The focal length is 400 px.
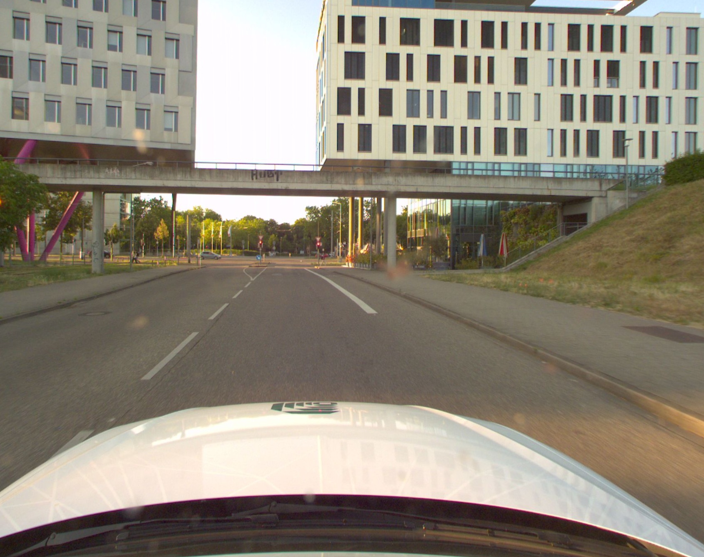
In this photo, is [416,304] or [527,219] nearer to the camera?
[416,304]

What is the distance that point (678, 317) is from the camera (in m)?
8.34

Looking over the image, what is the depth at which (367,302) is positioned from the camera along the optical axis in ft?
39.2

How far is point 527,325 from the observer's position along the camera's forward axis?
7.75 metres

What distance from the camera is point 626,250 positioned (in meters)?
21.6

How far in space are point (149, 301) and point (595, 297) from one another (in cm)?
1256

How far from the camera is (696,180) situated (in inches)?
1001

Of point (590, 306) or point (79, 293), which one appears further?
point (79, 293)

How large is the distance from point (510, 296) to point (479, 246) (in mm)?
30209

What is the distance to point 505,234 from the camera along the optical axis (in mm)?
34787

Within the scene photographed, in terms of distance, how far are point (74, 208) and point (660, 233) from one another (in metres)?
55.1

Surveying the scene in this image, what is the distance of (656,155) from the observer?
1728 inches

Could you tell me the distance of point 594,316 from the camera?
28.8 ft

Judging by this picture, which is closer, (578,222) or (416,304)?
(416,304)

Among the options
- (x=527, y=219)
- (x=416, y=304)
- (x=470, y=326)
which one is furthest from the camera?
(x=527, y=219)

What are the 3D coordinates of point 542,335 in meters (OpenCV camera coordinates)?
(2.91, 0.85, 6.91)

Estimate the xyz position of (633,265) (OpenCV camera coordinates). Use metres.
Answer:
(12.27, -0.68, 19.82)

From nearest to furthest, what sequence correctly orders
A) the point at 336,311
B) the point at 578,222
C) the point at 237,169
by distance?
1. the point at 336,311
2. the point at 237,169
3. the point at 578,222

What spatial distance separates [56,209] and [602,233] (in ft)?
214

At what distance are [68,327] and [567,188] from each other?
31.0 meters

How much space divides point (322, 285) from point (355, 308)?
25.4 ft

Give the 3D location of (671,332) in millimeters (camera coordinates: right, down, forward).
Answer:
(4951, 804, 7213)

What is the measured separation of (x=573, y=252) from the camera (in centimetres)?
2384
